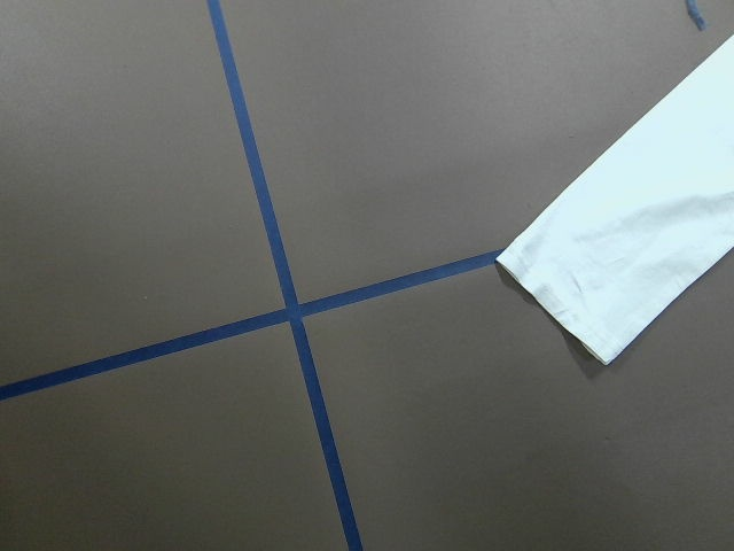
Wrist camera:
please estimate depth for the spot at pixel 387,194
In cm, please. Reply in plain English. Answer: About 42.6 cm from the camera.
please estimate depth for the spot at pixel 237,409
In cm, please. Reply in plain English. Answer: About 39.8 cm from the camera.
please estimate depth for the spot at pixel 593,445
In cm, please. Reply in plain English. Answer: About 40.7 cm from the camera.
